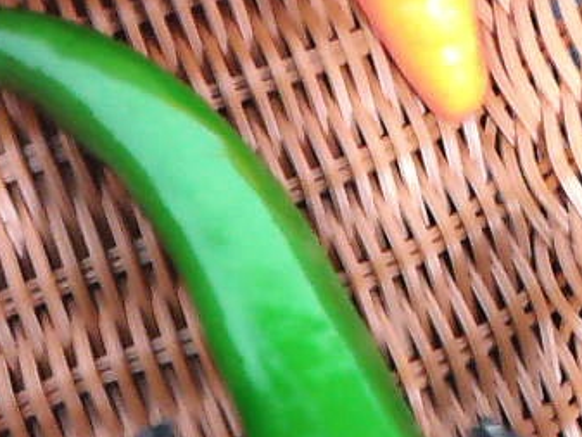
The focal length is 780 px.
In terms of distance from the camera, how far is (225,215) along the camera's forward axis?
131 millimetres

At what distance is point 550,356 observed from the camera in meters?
0.155

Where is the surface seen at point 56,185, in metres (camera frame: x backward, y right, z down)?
(-0.161, -0.047, -0.006)

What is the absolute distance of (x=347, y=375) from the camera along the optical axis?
0.402ft

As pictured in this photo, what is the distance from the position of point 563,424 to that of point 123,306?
0.299ft

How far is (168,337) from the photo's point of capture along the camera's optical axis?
0.156 metres

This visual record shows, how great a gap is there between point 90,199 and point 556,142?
0.304 feet

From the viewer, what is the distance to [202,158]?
134 mm

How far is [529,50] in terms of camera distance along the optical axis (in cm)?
15.3

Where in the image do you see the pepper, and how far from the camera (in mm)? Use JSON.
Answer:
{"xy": [261, 323], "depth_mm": 126}

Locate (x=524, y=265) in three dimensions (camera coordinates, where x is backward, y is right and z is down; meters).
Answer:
(-0.159, 0.048, 0.010)

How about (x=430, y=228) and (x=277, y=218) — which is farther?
(x=430, y=228)

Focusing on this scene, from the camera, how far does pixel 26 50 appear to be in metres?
0.143

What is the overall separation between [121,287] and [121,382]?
0.064 feet

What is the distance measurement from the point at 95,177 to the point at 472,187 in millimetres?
77

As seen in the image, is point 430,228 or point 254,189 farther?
point 430,228

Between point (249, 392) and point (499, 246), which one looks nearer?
point (249, 392)

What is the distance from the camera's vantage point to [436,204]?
0.530ft
